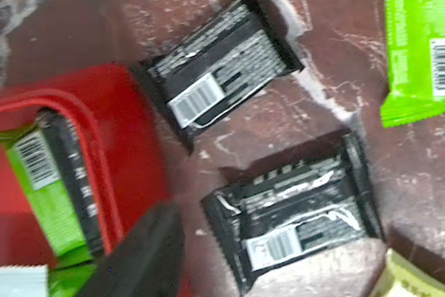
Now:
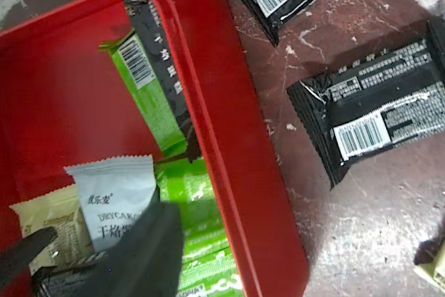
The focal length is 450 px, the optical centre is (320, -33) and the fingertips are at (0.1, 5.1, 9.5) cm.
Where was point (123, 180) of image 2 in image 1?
[6, 293]
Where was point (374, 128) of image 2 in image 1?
[287, 240]
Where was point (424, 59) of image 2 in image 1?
[339, 174]
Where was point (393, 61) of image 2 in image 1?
[308, 175]
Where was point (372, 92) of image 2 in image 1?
[286, 205]
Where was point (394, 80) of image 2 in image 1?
[309, 194]
